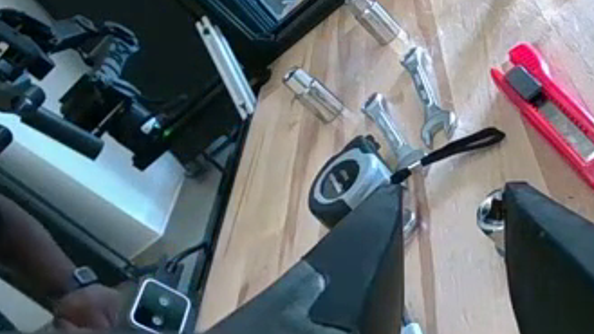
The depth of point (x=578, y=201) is twenty-eight centimetres.
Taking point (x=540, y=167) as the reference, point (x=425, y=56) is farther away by eighteen centimetres.
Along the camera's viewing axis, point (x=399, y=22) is fifty-eight centimetres out.
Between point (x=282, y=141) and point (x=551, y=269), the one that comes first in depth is point (x=551, y=269).
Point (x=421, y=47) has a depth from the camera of fifty centimetres.
